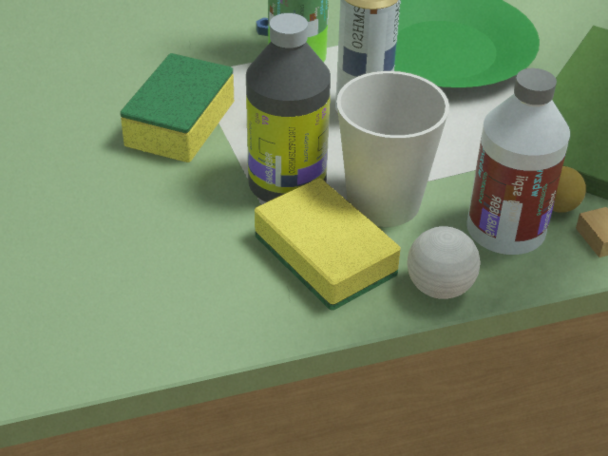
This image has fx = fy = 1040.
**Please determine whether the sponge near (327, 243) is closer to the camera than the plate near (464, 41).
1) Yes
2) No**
1) Yes

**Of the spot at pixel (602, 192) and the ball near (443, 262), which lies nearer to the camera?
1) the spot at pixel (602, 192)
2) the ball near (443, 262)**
2) the ball near (443, 262)

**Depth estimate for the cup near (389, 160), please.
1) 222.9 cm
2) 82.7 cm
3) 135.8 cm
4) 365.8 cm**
2) 82.7 cm

